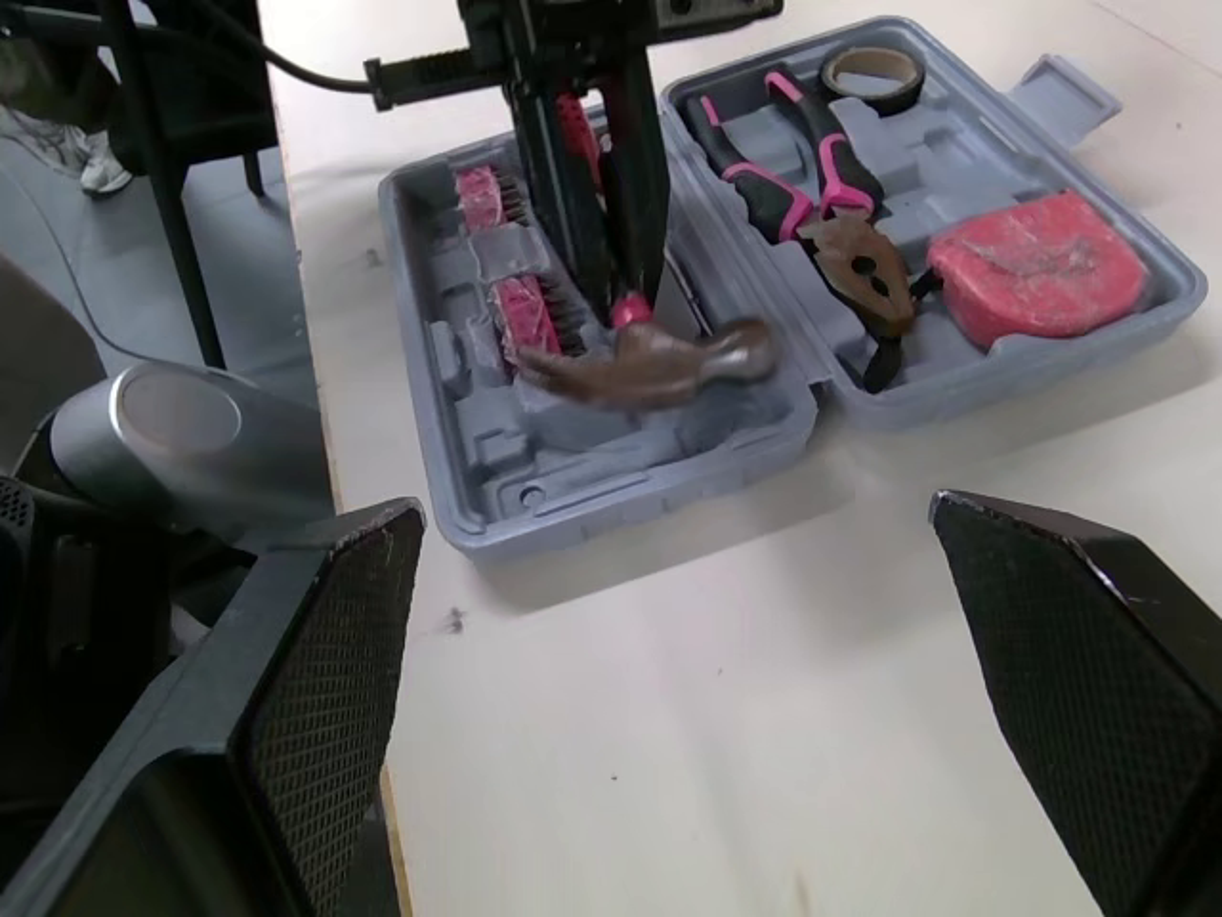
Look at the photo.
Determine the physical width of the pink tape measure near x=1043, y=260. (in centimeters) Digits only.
6
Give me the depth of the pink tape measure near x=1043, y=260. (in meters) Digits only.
0.24
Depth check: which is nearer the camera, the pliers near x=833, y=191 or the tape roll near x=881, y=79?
pliers
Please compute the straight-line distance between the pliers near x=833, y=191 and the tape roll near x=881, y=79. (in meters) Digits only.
0.10
